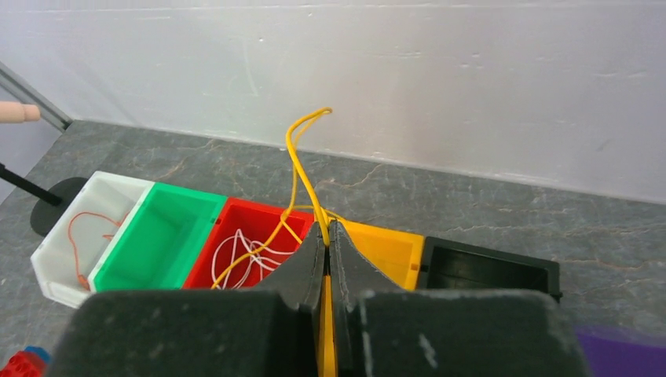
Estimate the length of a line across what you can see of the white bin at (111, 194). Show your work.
True size ~ 18.6 cm
Opposite edges: (48, 297), (118, 175)
Apparent size = sqrt((118 - 48)**2 + (297 - 175)**2) = 141 px
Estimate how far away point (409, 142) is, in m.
0.453
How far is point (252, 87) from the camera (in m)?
0.463
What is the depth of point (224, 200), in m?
0.423
